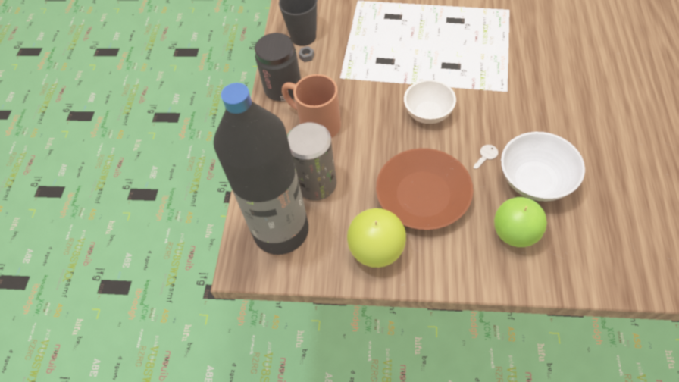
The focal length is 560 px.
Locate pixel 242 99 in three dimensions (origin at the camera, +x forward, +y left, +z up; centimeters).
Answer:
(59.7, 10.4, 9.7)

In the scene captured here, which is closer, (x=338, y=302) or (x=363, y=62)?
(x=338, y=302)

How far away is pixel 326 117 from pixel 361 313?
87.1 cm

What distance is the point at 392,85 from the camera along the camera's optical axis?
1.005 metres

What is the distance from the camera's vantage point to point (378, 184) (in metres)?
0.869

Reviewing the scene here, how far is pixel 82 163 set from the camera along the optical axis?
199.2 cm

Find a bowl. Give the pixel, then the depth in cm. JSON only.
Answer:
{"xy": [430, 101], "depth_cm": 97.4}

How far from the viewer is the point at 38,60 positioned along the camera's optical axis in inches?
90.12

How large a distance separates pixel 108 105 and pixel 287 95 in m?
1.426

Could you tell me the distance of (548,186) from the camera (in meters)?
0.867

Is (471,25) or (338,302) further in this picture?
(471,25)

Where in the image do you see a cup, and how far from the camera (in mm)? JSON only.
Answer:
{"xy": [300, 23], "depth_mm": 1015}

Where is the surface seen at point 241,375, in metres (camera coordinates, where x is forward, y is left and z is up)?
(1.558, 0.273, -0.513)

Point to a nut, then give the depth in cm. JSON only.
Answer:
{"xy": [305, 51], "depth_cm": 105.6}

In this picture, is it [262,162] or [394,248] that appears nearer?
[262,162]

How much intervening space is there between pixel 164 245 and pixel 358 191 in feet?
3.580

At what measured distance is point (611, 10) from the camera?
1065 mm

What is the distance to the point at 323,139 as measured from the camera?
798mm

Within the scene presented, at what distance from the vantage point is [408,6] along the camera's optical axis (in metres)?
1.111

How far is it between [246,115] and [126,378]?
4.080 feet
